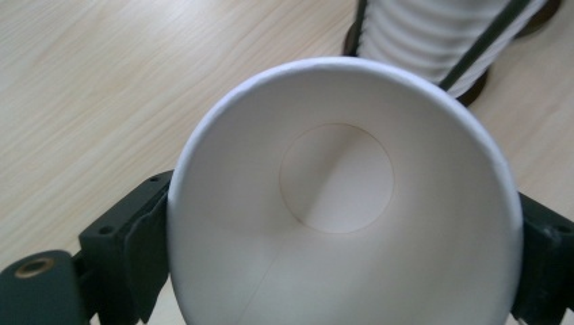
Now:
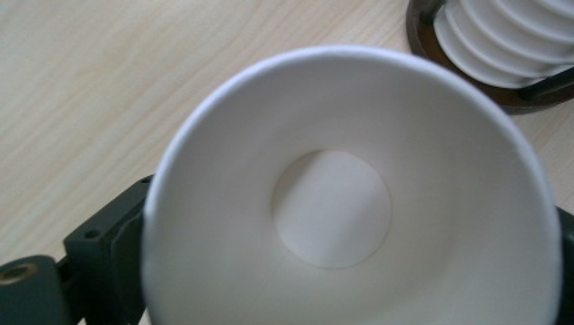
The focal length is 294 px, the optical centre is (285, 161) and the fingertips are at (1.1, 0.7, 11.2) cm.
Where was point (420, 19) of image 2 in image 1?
[353, 44]
